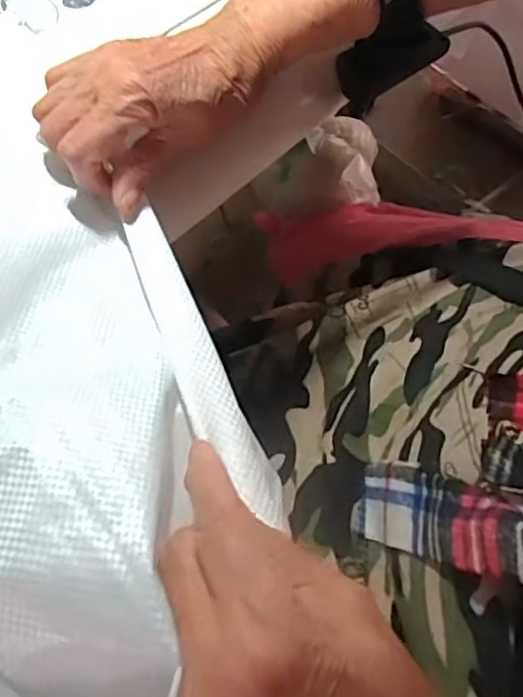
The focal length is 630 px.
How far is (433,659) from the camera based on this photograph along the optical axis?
0.35 metres

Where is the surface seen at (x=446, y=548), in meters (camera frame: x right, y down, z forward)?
(0.088, 0.086, 0.333)

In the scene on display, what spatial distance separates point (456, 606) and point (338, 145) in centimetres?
35.5

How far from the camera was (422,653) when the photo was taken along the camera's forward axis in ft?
1.18

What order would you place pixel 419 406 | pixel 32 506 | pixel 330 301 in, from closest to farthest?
pixel 32 506
pixel 419 406
pixel 330 301

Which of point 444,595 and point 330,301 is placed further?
point 330,301

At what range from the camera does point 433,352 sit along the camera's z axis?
43.4 centimetres

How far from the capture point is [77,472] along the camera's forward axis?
0.25m

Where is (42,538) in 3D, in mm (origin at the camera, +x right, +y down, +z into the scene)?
(-72, 57, 238)

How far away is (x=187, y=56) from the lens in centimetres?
29.7

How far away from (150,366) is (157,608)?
90mm

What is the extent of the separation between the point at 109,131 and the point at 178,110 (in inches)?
1.44

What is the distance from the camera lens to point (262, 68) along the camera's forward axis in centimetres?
31.0

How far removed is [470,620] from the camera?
13.07 inches

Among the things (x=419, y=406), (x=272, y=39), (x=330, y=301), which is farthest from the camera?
(x=330, y=301)

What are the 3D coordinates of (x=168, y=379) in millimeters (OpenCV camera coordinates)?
(-39, 9, 286)

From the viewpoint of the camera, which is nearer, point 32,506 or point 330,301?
point 32,506

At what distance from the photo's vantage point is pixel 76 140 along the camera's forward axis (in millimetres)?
284

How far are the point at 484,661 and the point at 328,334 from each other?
8.44 inches

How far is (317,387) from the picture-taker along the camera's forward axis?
48.6cm

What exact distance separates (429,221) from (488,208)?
0.52 meters

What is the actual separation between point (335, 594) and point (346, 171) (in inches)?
14.89
